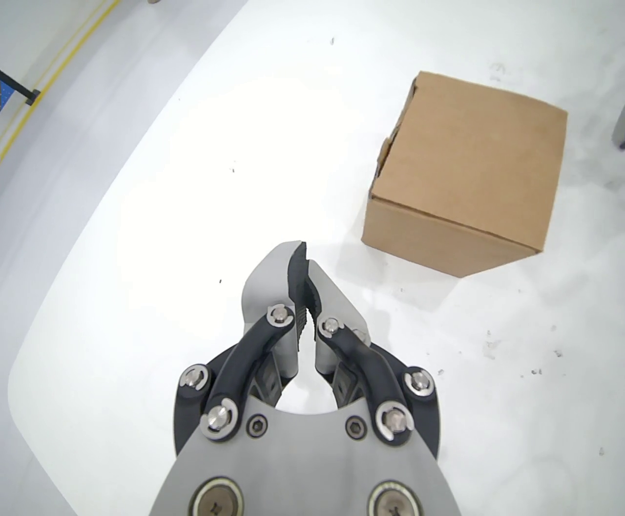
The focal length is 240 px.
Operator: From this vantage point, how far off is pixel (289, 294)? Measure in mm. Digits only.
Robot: 92
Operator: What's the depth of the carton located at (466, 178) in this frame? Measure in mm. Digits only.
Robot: 106
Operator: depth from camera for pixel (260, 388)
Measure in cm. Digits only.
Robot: 7.9
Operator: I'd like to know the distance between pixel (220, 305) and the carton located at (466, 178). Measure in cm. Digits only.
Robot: 19.8
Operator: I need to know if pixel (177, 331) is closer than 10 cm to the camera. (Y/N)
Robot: N
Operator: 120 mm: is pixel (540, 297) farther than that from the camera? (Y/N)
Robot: Y
